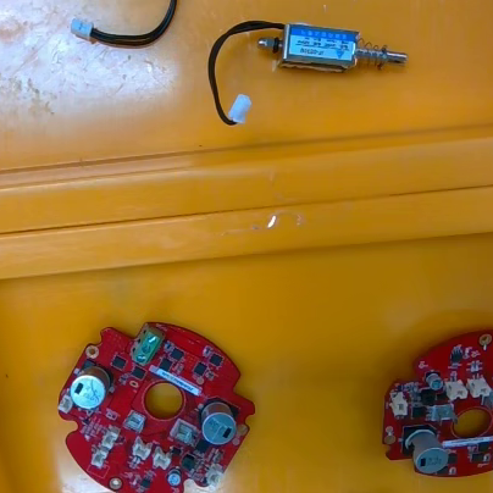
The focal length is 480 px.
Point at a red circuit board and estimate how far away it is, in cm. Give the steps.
Pixel: (123, 444)
Opposite edges: (75, 364), (231, 460)
Apparent span = √((231 − 75)² + (460 − 364)²) = 183 px
Actual span ≈ 9.2 cm
Depth = focal length × actual span ÷ apparent span = 480 × 9.2 ÷ 183 = 24.1 cm
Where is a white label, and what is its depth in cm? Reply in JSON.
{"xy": [156, 371], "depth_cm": 23.5}
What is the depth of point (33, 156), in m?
0.21
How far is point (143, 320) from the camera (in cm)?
23.3
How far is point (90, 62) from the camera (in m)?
0.20
